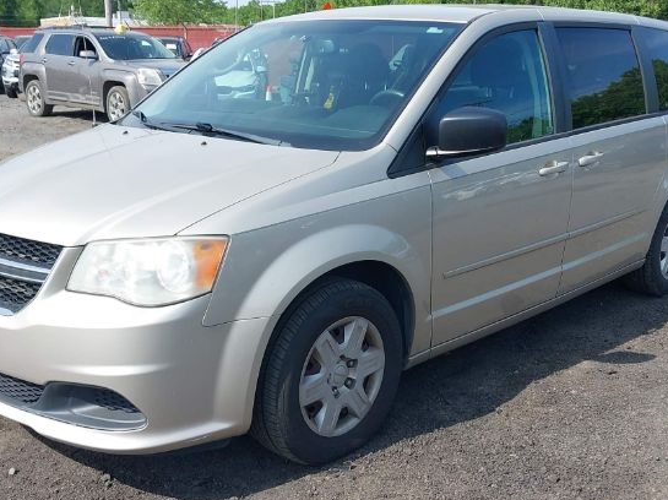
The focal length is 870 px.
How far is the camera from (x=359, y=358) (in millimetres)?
3621

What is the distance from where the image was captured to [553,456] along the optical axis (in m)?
3.73

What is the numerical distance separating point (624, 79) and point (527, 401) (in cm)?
220

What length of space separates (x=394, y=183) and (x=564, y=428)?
1408 millimetres

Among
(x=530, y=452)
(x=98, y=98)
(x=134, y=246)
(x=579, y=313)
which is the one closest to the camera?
(x=134, y=246)

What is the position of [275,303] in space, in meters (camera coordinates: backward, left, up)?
(-3.20, 0.22, -0.20)

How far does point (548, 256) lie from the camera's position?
15.1 ft

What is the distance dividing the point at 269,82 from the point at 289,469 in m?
1.90

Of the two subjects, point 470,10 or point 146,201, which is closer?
point 146,201

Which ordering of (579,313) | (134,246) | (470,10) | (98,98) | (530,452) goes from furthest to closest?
(98,98) > (579,313) > (470,10) > (530,452) > (134,246)

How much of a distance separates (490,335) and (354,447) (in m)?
1.48

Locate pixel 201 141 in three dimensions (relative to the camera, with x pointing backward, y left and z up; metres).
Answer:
(-3.96, 0.60, 0.49)

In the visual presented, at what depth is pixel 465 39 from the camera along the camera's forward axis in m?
4.13

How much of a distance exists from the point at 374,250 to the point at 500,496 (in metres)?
1.09

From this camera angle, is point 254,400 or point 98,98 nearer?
point 254,400

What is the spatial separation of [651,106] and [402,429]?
2.88 m

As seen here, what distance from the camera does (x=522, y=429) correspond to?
3.97m

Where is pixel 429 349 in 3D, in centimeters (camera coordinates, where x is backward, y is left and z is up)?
(-403, -44, -46)

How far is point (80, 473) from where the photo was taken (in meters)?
3.55

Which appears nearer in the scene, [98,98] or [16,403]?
[16,403]

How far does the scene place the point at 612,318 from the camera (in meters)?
5.57

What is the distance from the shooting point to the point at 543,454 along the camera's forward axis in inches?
148

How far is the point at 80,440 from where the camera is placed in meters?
3.14
